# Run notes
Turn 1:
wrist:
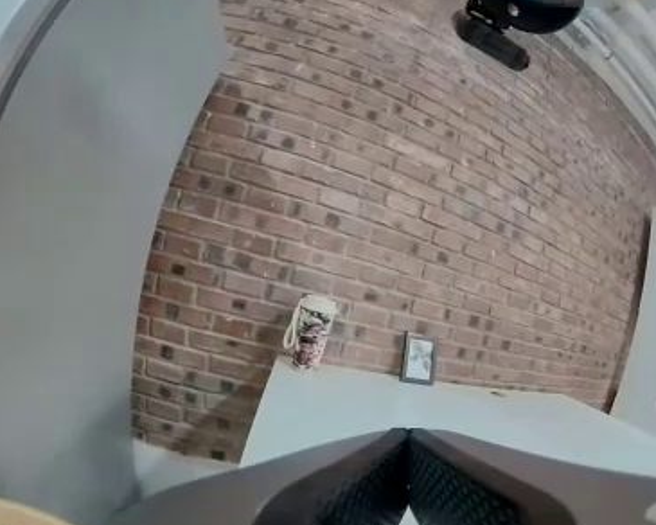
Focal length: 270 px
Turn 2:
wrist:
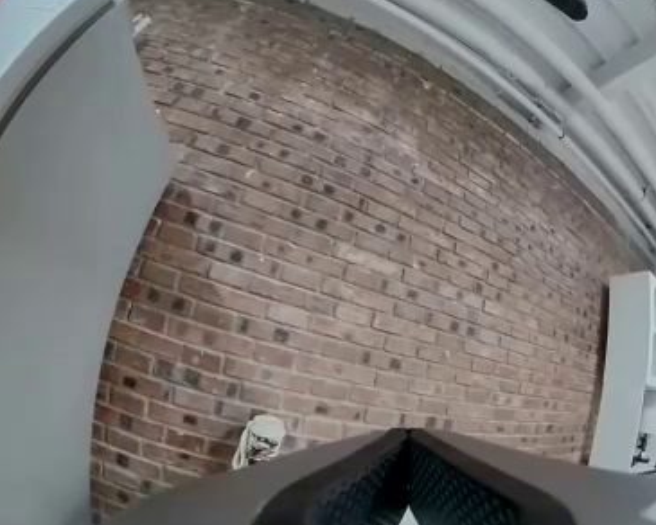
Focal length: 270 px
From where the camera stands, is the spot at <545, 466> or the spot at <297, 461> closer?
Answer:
The spot at <545, 466>.
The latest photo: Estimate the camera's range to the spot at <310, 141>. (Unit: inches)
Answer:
34.6 inches.
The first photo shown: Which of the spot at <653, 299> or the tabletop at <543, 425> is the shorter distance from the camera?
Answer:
The tabletop at <543, 425>.
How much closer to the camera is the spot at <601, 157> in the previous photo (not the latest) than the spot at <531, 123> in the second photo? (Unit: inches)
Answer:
11.9 inches.
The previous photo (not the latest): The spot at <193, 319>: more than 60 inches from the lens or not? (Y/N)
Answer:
N.
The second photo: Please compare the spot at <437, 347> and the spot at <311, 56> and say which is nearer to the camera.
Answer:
The spot at <437, 347>.
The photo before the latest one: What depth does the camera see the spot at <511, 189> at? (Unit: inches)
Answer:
31.9 inches.
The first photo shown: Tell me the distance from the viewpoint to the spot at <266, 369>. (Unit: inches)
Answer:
28.7 inches.
